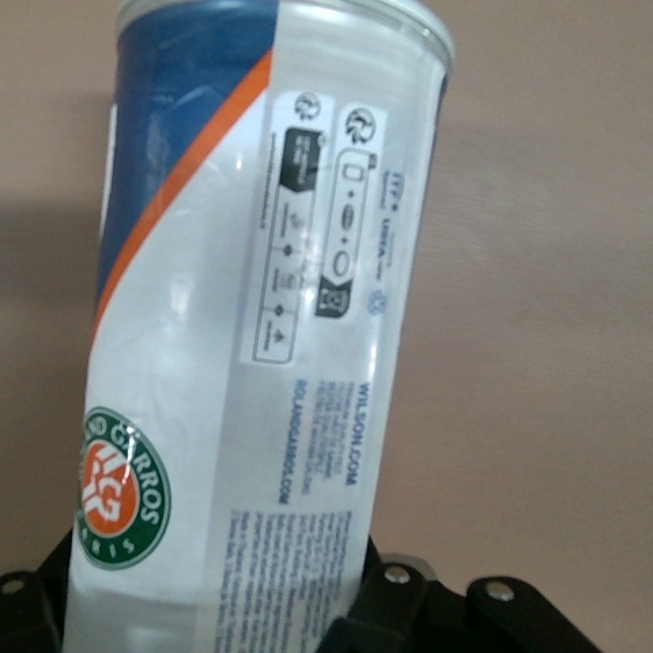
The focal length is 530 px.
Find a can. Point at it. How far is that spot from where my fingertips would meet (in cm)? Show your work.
Where the fingertips would meet: at (221, 520), depth ≈ 16.4 cm
Can: at (275, 121), depth ≈ 8.4 cm
Forward = object depth - fingertip depth = 8.4 - 16.4 = -8.0 cm
Right of the fingertips ≈ 1.4 cm
Down from the fingertips ≈ -9.3 cm
Distance = sqrt(forward^2 + right^2 + down^2) = sqrt((-8.0)^2 + 1.4^2 + (-9.3)^2) = 12.3 cm
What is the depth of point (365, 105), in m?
0.087
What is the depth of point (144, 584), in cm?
9.3
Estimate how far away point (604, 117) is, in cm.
17.4
